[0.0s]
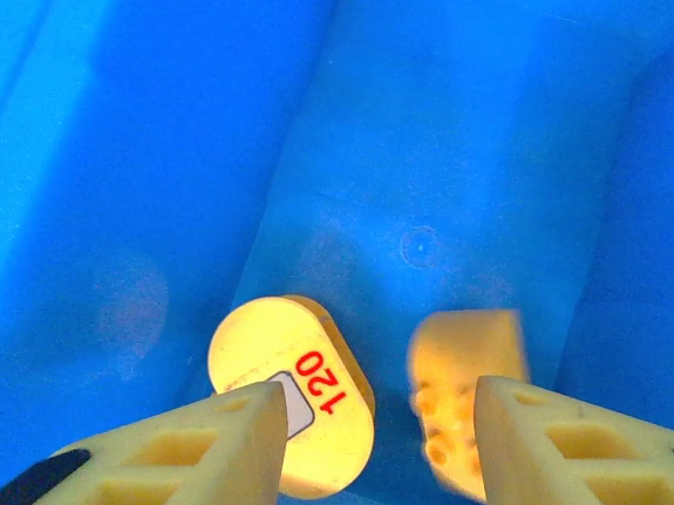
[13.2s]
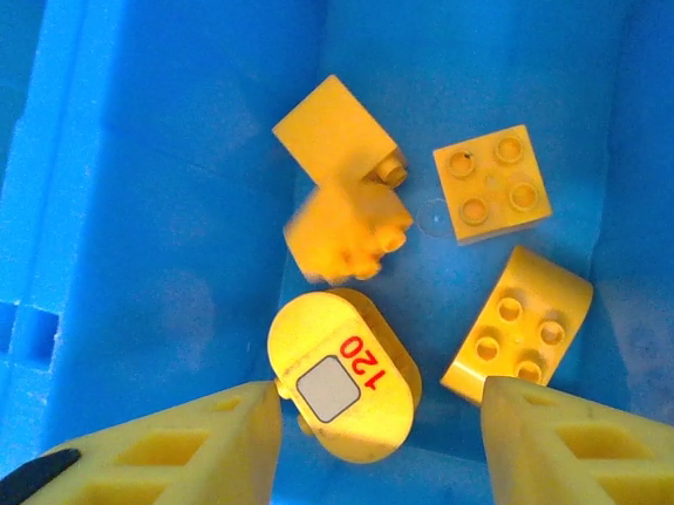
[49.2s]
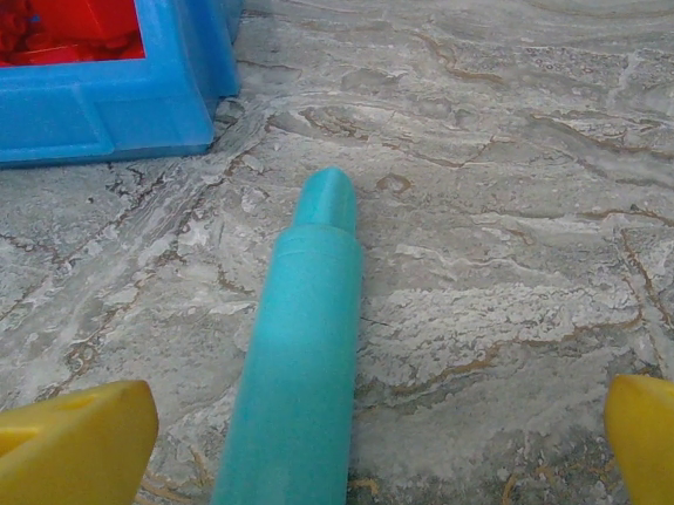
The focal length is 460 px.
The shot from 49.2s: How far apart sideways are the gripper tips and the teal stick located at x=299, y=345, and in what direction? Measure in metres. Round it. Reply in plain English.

Should be 0.02 metres left.

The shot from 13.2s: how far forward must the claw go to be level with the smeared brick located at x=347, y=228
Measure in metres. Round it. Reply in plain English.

The smeared brick located at x=347, y=228: 0.07 metres.

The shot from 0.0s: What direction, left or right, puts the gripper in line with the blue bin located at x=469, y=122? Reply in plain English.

The answer is right.

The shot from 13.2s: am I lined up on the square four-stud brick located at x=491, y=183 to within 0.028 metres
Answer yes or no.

No

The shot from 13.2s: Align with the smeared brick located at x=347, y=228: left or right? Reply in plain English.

From what I can see, left.

